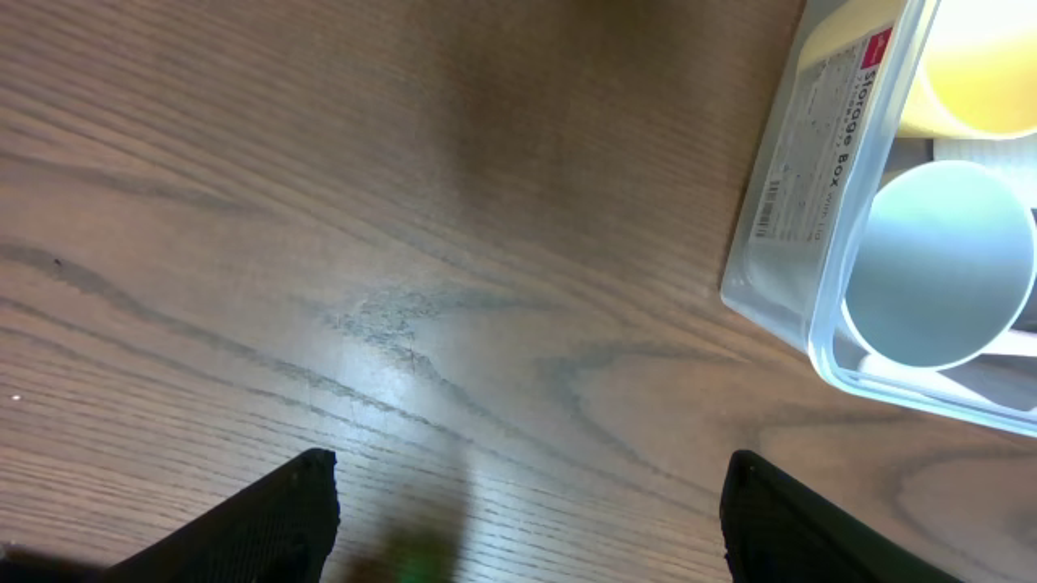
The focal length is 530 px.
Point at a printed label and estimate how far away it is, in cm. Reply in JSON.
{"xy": [819, 138], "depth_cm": 19.9}
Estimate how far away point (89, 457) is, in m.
0.255
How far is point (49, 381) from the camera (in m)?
0.247
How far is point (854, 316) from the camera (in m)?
0.226
